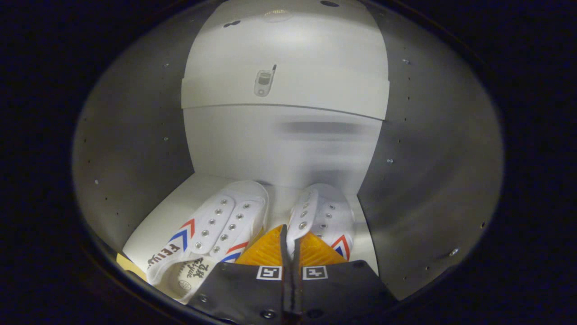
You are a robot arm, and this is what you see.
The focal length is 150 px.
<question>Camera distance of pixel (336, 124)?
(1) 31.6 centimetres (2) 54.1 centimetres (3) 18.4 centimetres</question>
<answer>(3) 18.4 centimetres</answer>
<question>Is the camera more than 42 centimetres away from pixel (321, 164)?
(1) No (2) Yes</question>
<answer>(1) No</answer>
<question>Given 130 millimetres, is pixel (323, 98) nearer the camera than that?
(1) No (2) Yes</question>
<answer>(1) No</answer>
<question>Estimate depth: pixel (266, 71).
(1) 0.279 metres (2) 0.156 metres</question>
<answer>(2) 0.156 metres</answer>
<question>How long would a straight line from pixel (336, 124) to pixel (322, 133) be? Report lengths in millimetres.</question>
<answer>24 millimetres</answer>
